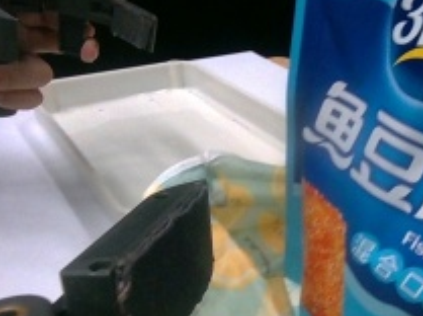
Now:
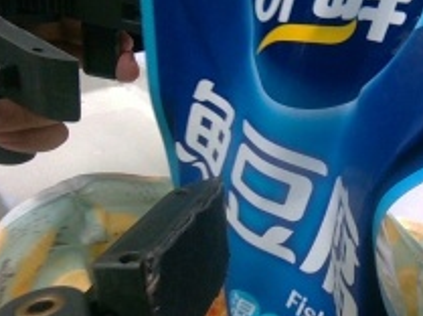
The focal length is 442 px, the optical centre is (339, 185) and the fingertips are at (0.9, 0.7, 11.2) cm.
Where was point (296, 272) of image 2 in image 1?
[411, 219]
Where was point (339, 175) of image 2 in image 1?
out of view
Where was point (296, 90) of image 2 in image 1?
out of view
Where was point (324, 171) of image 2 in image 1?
out of view
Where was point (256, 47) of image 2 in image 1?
[392, 61]
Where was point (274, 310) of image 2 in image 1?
[392, 246]
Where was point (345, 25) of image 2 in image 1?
out of view
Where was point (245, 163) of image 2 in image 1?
[380, 140]
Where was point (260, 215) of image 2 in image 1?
[388, 177]
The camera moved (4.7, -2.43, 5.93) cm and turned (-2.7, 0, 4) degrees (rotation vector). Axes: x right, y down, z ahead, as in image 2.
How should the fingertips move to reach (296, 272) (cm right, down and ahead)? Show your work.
In image 1: (411, 219)
Lens distortion: small
Without the rotation = (411, 219) rotated by (2.7, 0, -4) degrees = (412, 193)
Parallax in x = 412 - 296 = 116 px
Pixels from centre = 412 - 339 = 73 px
Depth = (focal length * move right - pixels from centre * move ahead) / parallax = (442 * 4.7 - 73 * 5.93) / 116 = (2077.4 - 432.89) / 116 = 1644.51 / 116 = 14.2 cm
Right of the camera = (x - centre x) * depth / focal length = (296 - 339) * 14.2 / 442 = -1.4 cm
Down from the camera = (y - centre y) * depth / focal length = (272 - 185) * 14.2 / 442 = 2.8 cm
From the fingertips = (right, down, depth) - fingertips = (-1.4, 2.8, 14.2) - (0.9, 0.7, 11.2) = (-2.3, 2.1, 3.0) cm
Between the fingers? no
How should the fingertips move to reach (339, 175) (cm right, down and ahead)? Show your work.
In image 1: out of view, so can't triangulate
Depth by eye ~ 12.8 cm
Right of the camera = (x - centre x) * depth / focal length = (339 - 339) * 12.8 / 442 = 0.0 cm
Down from the camera = (y - centre y) * depth / focal length = (175 - 185) * 12.8 / 442 = -0.3 cm
From the fingertips = (right, down, depth) - fingertips = (0.0, -0.3, 12.8) - (0.9, 0.7, 11.2) = (-0.9, -1.0, 1.6) cm
Between the fingers? no
